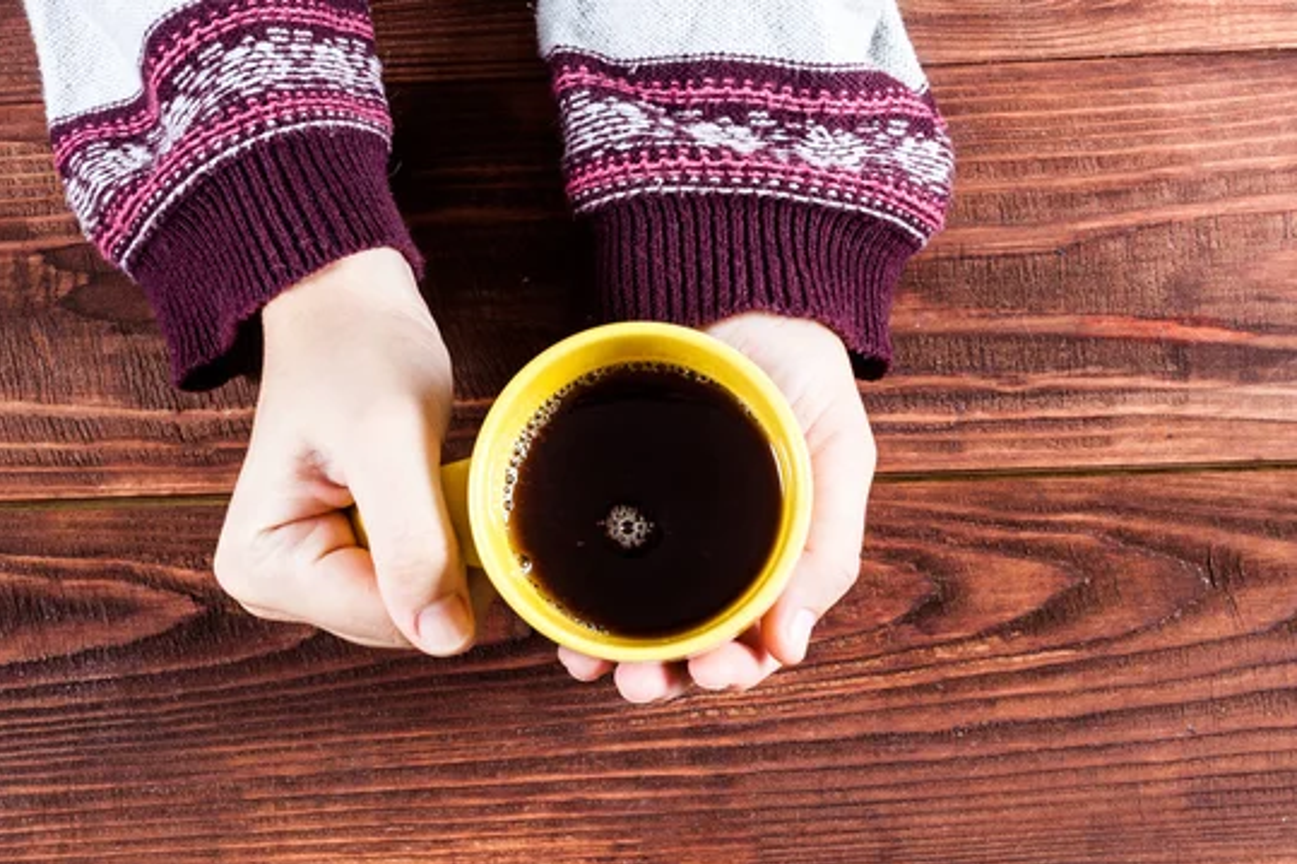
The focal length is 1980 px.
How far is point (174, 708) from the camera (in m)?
0.62
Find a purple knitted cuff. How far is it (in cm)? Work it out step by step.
Pixel: (751, 265)
Endpoints: (595, 246), (896, 282)
Size in the image = √((896 − 595)² + (282 − 246)²) = 303 px
Real size ≈ 8.7 cm
Distance = focal length × real size ÷ size in the image = 1980 × 8.7 ÷ 303 = 56.9 cm
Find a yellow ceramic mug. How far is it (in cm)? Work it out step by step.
Pixel: (549, 381)
Endpoints: (362, 535), (804, 453)
Size in the image = √((804 − 362)² + (535 − 453)²) = 450 px
Real size ≈ 11.2 cm
Distance = focal length × real size ÷ size in the image = 1980 × 11.2 ÷ 450 = 49.3 cm
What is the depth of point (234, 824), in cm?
62.0
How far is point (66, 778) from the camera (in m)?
0.62
